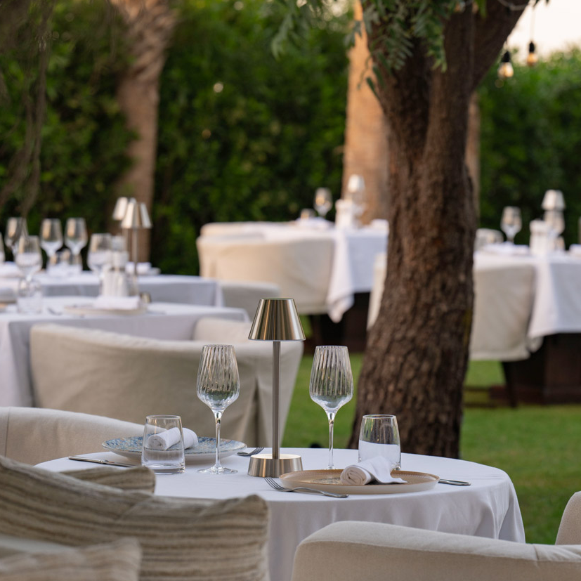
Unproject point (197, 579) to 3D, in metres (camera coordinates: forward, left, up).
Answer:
(2.77, 0.12, -0.37)

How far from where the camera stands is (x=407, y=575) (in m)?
3.48

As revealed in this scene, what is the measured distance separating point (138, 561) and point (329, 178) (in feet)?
66.8

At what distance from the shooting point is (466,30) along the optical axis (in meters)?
7.61

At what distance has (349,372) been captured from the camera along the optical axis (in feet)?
15.3

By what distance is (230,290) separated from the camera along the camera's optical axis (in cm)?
1278

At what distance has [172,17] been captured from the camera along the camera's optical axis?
1961cm

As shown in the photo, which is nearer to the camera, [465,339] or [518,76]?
[465,339]

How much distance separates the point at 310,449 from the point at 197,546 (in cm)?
254

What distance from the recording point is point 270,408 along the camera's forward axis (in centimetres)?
753

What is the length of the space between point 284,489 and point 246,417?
3.16 meters

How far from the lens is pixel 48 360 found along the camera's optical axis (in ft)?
25.9

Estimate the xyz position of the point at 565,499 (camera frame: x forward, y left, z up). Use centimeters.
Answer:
(932, -117, -89)

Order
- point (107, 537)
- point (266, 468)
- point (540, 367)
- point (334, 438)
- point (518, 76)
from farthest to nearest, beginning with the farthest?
point (518, 76), point (540, 367), point (334, 438), point (266, 468), point (107, 537)

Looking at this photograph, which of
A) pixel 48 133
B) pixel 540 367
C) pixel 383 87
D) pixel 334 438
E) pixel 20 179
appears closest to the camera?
pixel 20 179

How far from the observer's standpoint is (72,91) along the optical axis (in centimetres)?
1935

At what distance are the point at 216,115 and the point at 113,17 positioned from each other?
17.6 meters

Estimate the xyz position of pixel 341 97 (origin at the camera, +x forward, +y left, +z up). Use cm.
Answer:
(2290, -53, 203)

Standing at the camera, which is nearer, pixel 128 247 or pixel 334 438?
pixel 334 438

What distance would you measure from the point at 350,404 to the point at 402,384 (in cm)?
631

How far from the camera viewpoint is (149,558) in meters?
2.76

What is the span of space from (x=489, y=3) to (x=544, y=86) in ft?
54.9
